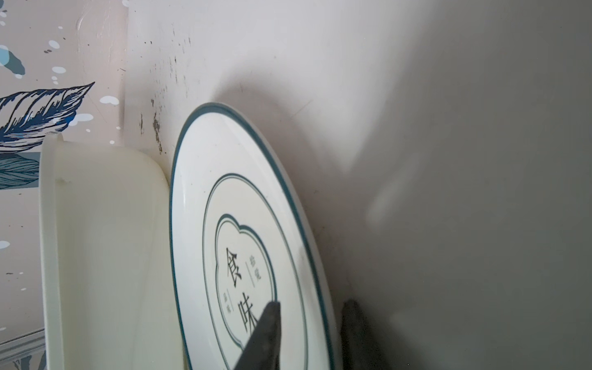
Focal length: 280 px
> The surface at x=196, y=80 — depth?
7.9 inches
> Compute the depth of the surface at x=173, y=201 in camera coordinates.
8.2 inches
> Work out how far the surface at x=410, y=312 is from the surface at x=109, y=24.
20.6 inches
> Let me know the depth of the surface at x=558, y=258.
2.1 inches
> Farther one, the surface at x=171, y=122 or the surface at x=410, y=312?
the surface at x=171, y=122
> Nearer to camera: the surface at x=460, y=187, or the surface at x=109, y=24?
the surface at x=460, y=187
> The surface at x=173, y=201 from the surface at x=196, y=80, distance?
3.3 inches
